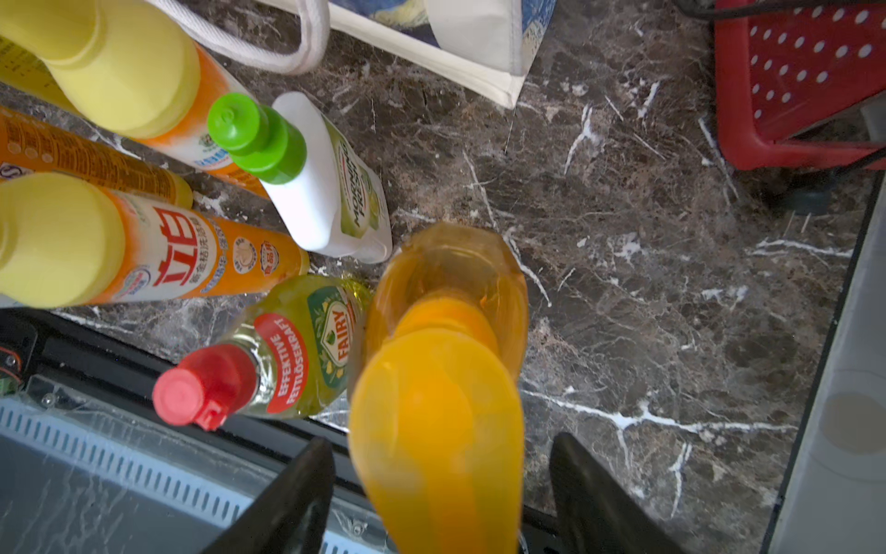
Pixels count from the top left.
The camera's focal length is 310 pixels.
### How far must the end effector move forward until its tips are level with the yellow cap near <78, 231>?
about 5.5 cm

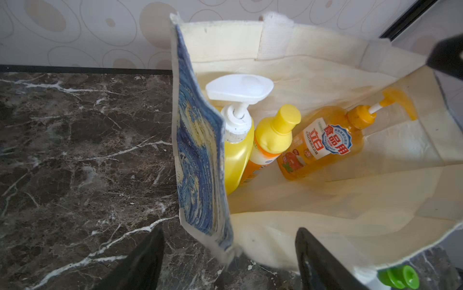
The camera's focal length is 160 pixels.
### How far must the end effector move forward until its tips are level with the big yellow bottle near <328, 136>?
about 20.5 cm

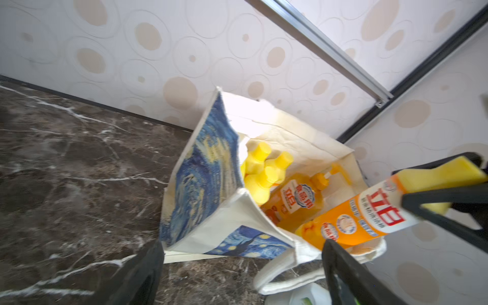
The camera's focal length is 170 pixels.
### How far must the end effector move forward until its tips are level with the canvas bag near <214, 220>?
about 8.9 cm

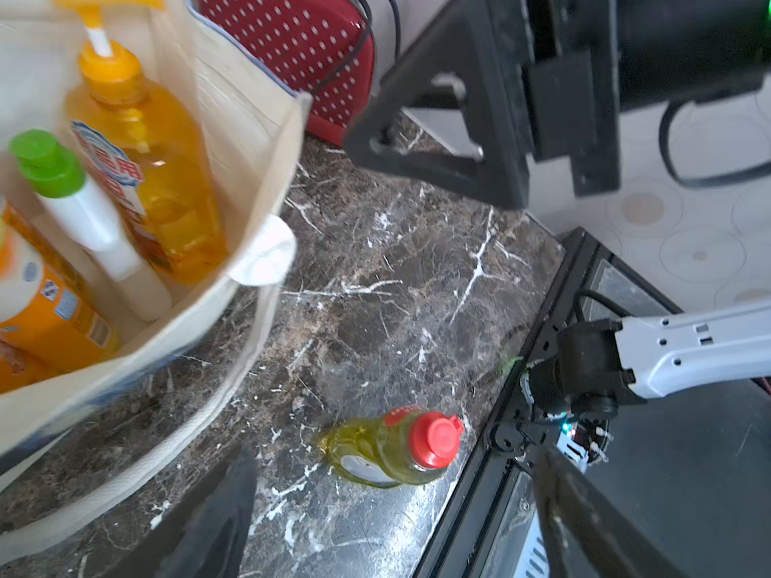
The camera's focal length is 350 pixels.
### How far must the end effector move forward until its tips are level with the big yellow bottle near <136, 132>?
about 19.5 cm

